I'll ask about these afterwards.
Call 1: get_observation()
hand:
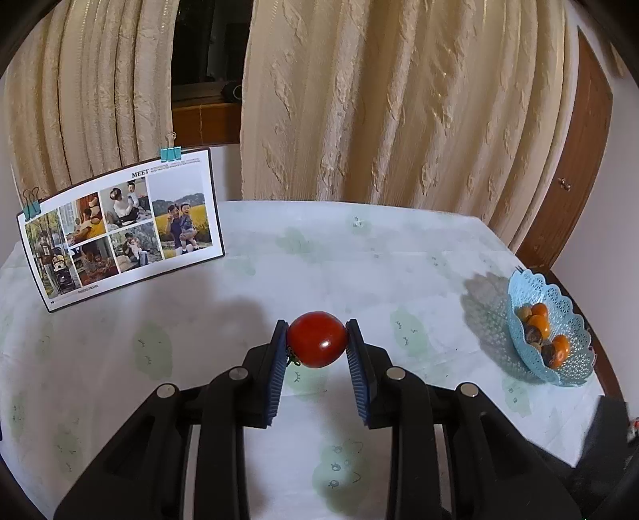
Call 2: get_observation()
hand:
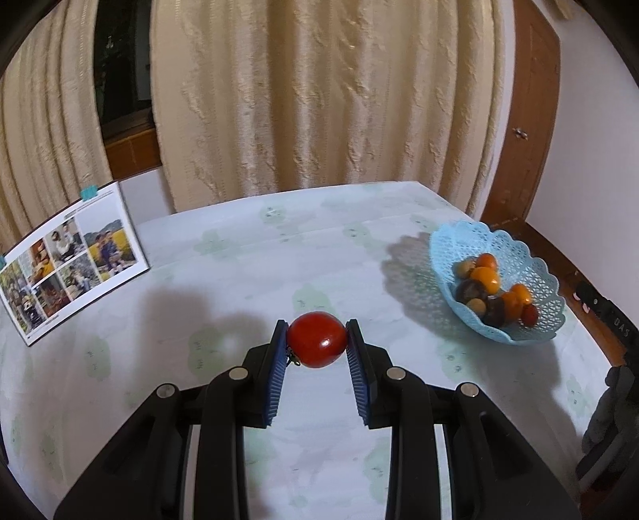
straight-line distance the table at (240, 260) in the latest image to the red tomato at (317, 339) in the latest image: 24.7 centimetres
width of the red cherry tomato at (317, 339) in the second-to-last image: 2.7 centimetres
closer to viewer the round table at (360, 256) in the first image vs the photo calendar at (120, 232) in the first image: the photo calendar
